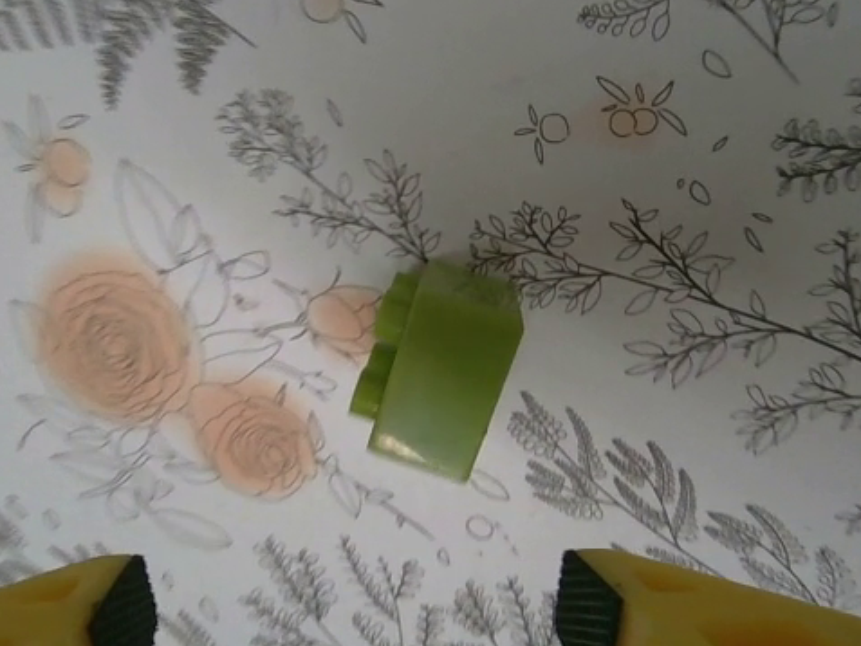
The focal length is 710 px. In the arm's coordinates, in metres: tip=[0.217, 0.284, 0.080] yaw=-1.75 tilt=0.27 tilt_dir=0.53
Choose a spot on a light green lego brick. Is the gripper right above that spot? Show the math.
Light green lego brick: pixel (448, 325)
Where the gripper would land: (390, 467)
Error right in the picture ≈ 0.010 m
Error up in the picture ≈ 0.026 m
Picture right, in the arm's axes = (cos(yaw), sin(yaw)) = (cos(-1.75), sin(-1.75)) = (-0.178, -0.984)
Picture up, in the arm's axes = (-sin(yaw), cos(yaw)) = (0.984, -0.178)
Move = error right · picture right + error up · picture up = 0.010 · (-0.178, -0.984) + 0.026 · (0.984, -0.178) = (0.024, -0.014) m
Goal = tip + move = (0.217, 0.284) + (0.024, -0.014) = (0.241, 0.270) m
Distance to move = √(0.024² + (-0.014)²) = 0.028 m
Lined up (within 0.02 m)? 0.028 ≥ 0.02, so no
